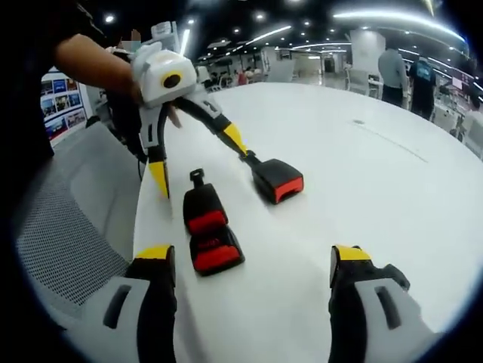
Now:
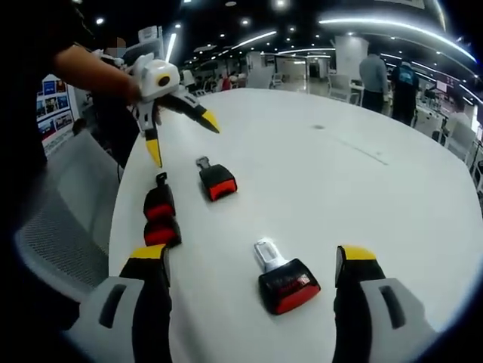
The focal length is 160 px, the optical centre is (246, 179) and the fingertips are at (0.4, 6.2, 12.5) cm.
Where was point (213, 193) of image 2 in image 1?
[279, 194]
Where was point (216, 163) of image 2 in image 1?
[270, 158]
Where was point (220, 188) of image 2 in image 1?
[288, 188]
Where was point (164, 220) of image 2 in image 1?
[218, 231]
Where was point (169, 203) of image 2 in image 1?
[219, 207]
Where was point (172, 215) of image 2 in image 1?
[225, 223]
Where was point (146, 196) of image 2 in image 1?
[184, 198]
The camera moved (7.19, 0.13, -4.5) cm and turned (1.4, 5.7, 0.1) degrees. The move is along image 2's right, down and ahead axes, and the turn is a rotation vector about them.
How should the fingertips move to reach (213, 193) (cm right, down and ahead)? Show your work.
Match in image 1: (279, 194)
Lens distortion: small
With the camera's turn undone = (279, 194) rotated by (-1.4, -5.7, -0.1) degrees = (263, 198)
Shift in x = 263 - 213 = 50 px
Pixels from centre = 263 - 246 = 17 px
Depth = (focal length × move right - pixels from centre × move ahead) / shift = (160 × 7.19 - 17 × (-4.5)) / 50 = (1150.4 - (-76.5)) / 50 = 1226.9 / 50 = 24.5 cm
Right of the camera ≈ -5.0 cm
Down from the camera ≈ 2.3 cm
Offset = (right, down, depth) - fingertips = (-5.0, 2.3, 24.5) - (0.4, 6.2, 12.5) = (-5.4, -3.9, 12.0) cm
Between the fingers? no
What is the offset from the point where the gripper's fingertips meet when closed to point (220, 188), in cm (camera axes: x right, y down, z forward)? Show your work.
Match in image 1: (288, 188)
Lens distortion: small
With the camera's turn undone = (288, 188) rotated by (-1.4, -5.7, -0.1) degrees = (271, 192)
Shift in x = 271 - 220 = 51 px
Pixels from centre = 271 - 246 = 25 px
Depth = (focal length × move right - pixels from centre × move ahead) / shift = (160 × 7.19 - 25 × (-4.5)) / 51 = (1150.4 - (-112.5)) / 51 = 1262.9 / 51 = 24.8 cm
Right of the camera = (x - centre x) × depth / focal length = (220 - 246) × 24.8 / 160 = -4.0 cm
Down from the camera = (y - centre y) × depth / focal length = (188 - 179) × 24.8 / 160 = 1.4 cm
Offset = (right, down, depth) - fingertips = (-4.0, 1.4, 24.8) - (0.4, 6.2, 12.5) = (-4.4, -4.8, 12.3) cm
Between the fingers? no
